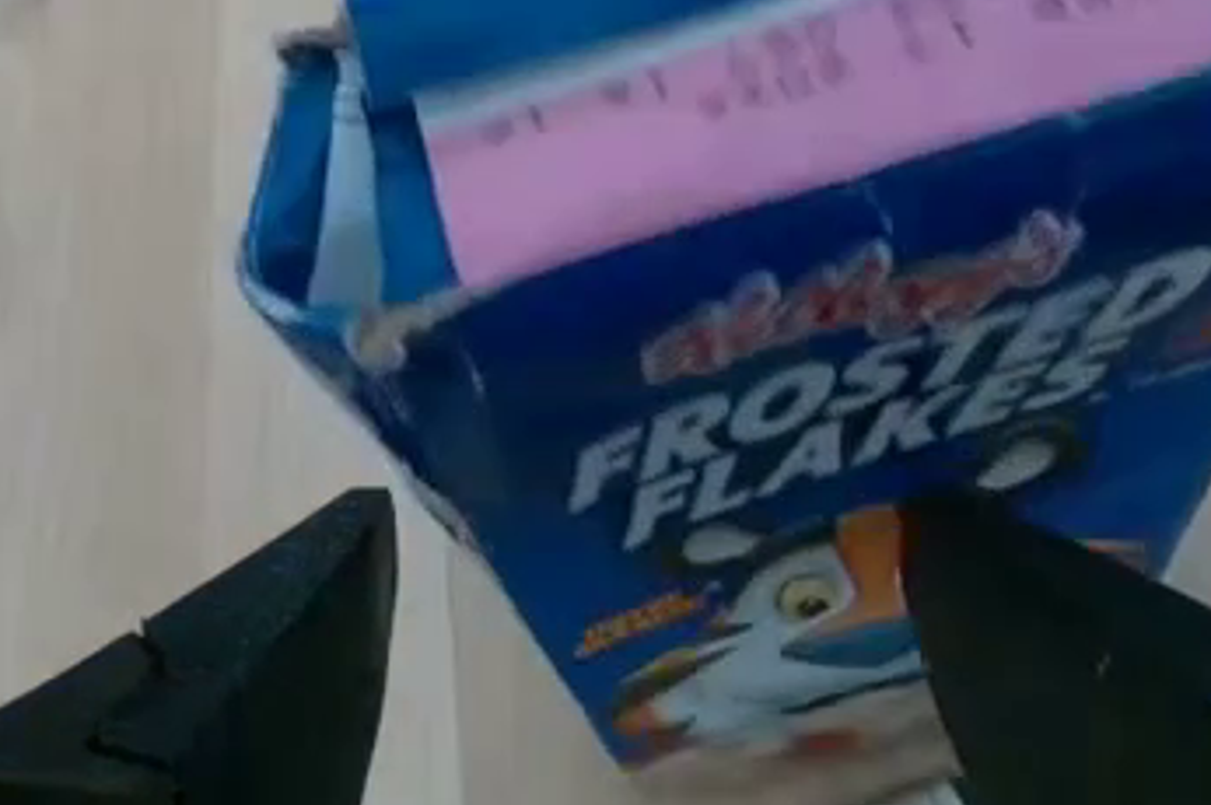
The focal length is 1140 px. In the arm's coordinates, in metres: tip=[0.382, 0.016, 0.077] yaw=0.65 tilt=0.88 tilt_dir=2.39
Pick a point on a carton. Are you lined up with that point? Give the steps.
Carton: pixel (813, 285)
Going straight down, the gripper lands at: (643, 524)
Offset right in the picture ≈ 0.016 m
Offset up in the picture ≈ -0.001 m
Picture right, in the arm's axes = (cos(yaw), sin(yaw)) = (cos(0.65), sin(0.65)) = (0.796, 0.605)
Picture up, in the arm's axes = (-sin(yaw), cos(yaw)) = (-0.605, 0.796)
Move = offset right × picture right + offset up × picture up = 0.016 × (0.796, 0.605) + (-0.001) × (-0.605, 0.796) = (0.013, 0.009) m
New position = tip + move = (0.382, 0.016) + (0.013, 0.009) = (0.395, 0.025) m
Distance to move = √(0.013² + 0.009²) = 0.016 m
Lined up (within 0.02 m)? 0.016 < 0.02, so yes
